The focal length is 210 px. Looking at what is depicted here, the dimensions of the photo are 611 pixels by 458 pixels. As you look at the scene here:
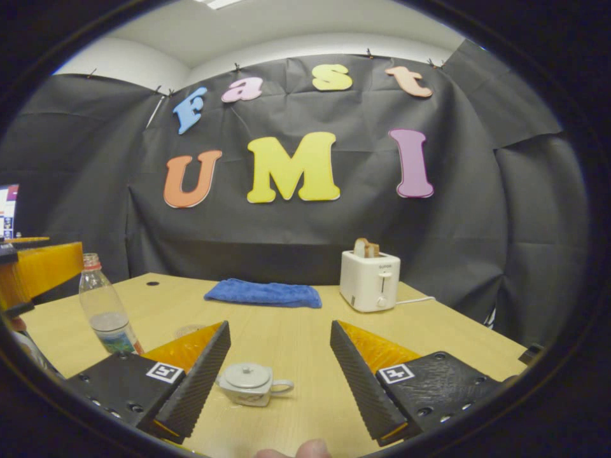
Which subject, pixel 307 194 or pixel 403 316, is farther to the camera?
pixel 307 194

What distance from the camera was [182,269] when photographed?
2.532ft

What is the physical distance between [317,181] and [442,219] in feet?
1.676

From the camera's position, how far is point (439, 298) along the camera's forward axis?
647 millimetres

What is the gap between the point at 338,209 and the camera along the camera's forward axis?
28.13 inches

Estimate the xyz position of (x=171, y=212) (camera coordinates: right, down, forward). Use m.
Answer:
(-0.608, -0.093, 0.777)

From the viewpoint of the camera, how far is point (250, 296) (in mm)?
563

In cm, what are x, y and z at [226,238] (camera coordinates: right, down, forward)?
(-30.7, 4.3, 74.9)

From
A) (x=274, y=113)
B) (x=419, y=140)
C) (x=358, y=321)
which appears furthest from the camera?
(x=274, y=113)

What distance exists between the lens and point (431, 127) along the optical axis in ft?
2.047

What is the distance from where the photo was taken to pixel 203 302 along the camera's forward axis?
52.1cm

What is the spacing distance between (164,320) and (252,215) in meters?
0.524

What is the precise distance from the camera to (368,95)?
70.4 centimetres

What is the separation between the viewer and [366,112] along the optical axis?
70.5 centimetres

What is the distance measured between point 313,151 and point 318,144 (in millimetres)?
41

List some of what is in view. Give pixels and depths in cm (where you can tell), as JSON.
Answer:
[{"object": "white toaster", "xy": [370, 280], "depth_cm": 48.6}, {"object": "small white teapot", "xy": [251, 384], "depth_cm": 15.5}, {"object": "folded blue towel", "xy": [263, 293], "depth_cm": 59.5}, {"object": "light wooden desk", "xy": [447, 337]}]

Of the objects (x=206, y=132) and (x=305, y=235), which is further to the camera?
(x=206, y=132)

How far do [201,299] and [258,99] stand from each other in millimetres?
1014
